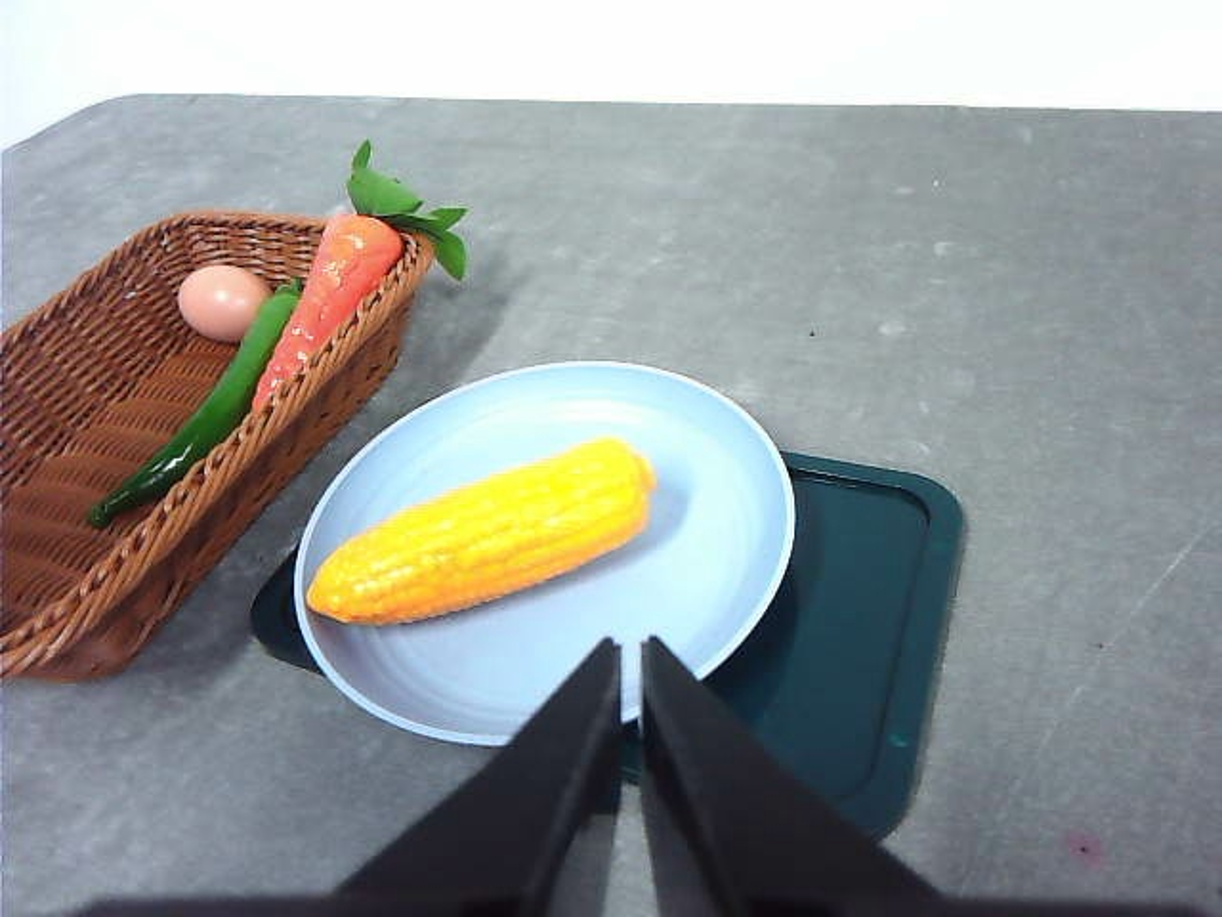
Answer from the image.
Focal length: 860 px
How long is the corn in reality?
5.3 in
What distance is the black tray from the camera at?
12.1 in
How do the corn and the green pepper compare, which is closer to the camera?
the corn
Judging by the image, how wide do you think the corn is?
1.7 in
